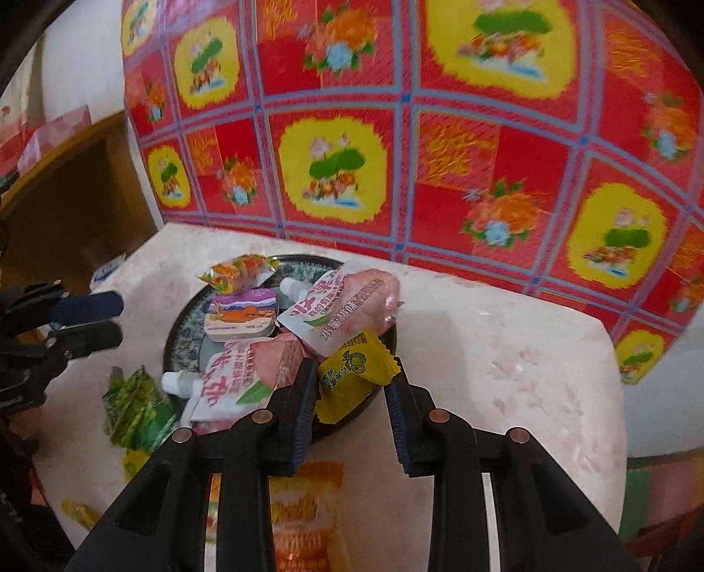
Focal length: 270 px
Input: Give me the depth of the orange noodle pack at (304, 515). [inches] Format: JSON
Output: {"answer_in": 3.7}
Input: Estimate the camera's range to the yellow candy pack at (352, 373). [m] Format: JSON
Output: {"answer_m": 0.109}
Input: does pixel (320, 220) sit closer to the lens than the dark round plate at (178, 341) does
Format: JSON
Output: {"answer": false}
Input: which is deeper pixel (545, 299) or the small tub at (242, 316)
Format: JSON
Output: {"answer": "pixel (545, 299)"}
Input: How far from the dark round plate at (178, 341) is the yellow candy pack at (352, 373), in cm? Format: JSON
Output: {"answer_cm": 15.7}
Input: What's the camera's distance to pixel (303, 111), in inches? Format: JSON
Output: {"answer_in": 8.1}
